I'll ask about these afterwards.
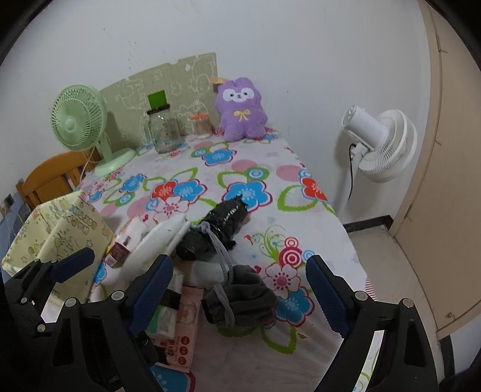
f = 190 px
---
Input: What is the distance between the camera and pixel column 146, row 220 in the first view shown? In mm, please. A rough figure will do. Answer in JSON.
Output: {"answer_mm": 282}
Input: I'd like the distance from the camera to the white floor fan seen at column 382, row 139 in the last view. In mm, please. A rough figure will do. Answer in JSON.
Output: {"answer_mm": 438}
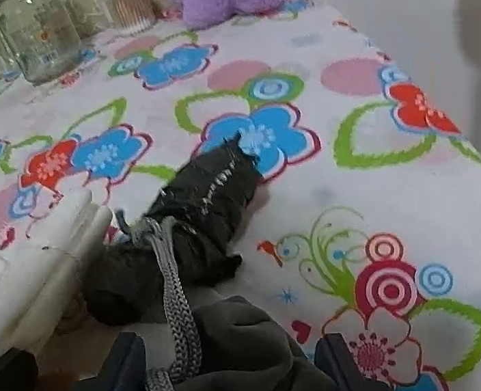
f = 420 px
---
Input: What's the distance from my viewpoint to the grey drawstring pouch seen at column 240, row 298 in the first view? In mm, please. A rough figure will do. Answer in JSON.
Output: {"answer_mm": 137}
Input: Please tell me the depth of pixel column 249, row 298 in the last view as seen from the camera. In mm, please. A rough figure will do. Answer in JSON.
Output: {"answer_mm": 178}
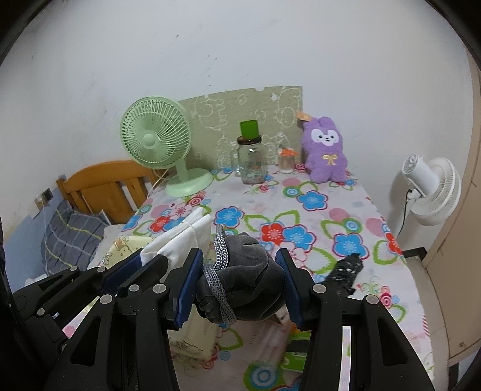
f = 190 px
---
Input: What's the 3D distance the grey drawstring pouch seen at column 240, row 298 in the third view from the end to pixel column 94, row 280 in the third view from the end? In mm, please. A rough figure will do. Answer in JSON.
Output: {"answer_mm": 221}
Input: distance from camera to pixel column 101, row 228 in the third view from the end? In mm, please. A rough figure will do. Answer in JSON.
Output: {"answer_mm": 230}
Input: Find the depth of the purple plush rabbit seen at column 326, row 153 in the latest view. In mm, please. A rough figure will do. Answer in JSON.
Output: {"answer_mm": 483}
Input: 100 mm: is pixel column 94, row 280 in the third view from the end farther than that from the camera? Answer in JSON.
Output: {"answer": true}
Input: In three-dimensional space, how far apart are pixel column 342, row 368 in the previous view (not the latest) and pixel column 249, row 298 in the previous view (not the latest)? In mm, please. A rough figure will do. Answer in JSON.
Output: {"answer_mm": 86}
